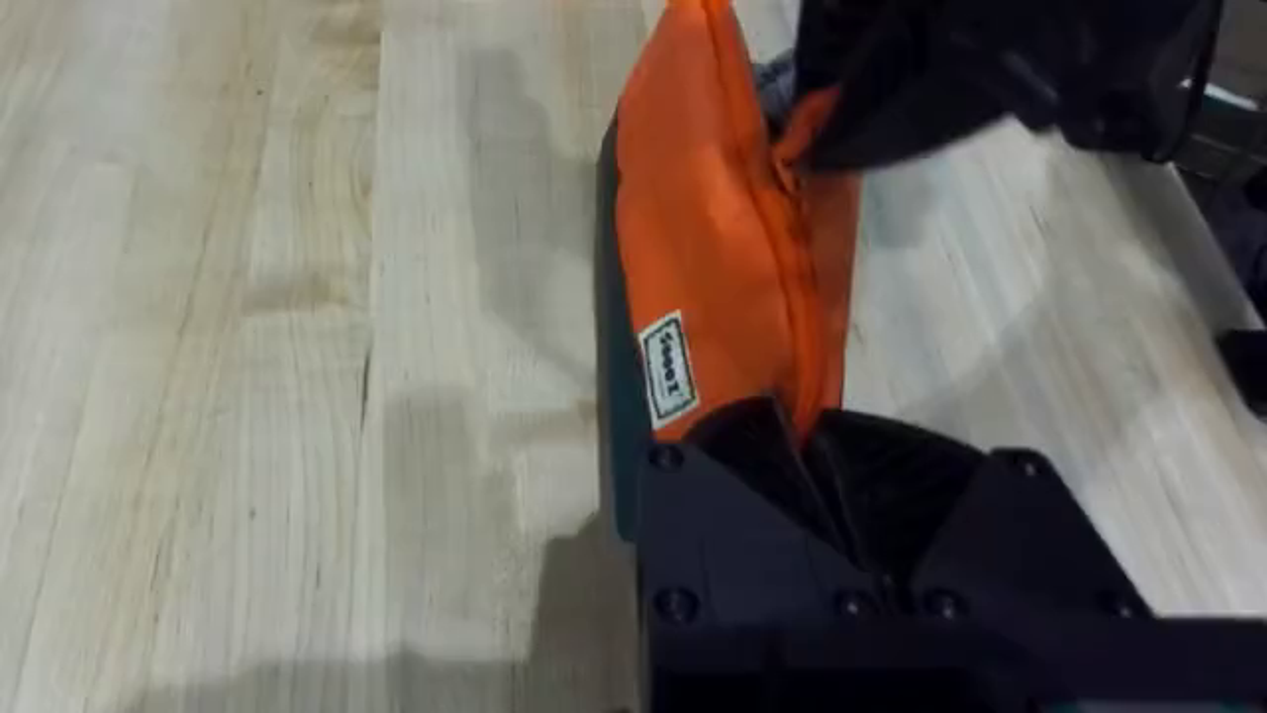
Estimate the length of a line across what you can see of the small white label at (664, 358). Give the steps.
Actual size ≈ 3.2 cm
Edges: (657, 321), (676, 416)
Size in pixels = sqrt((676 - 657)^2 + (416 - 321)^2) = 97 px
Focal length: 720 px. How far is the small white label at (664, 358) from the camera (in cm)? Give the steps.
Distance = focal length * actual size / size in pixels = 720 * 3.2 / 97 = 23.8 cm
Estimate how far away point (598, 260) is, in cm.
31.8
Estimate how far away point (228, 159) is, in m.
0.306
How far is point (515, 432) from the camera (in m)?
0.275
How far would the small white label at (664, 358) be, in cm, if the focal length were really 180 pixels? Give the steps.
Distance = focal length * actual size / size in pixels = 180 * 3.2 / 97 = 5.9 cm
